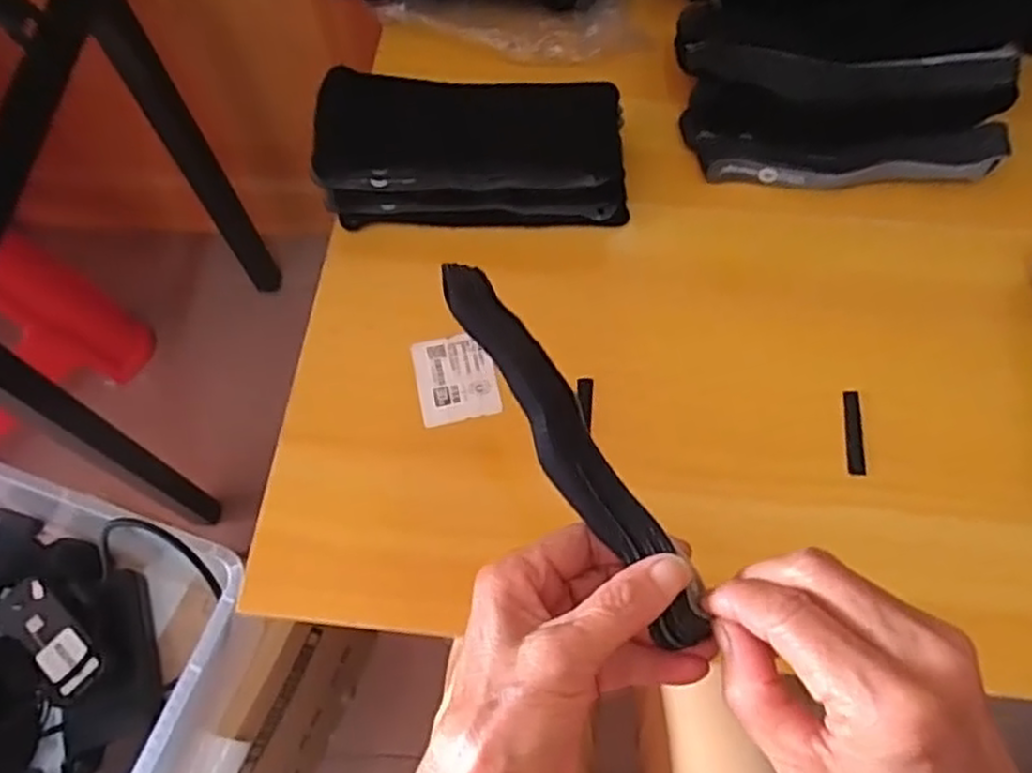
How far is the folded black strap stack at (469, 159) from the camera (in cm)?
51.3
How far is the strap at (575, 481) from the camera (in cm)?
31.1
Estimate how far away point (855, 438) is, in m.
0.444
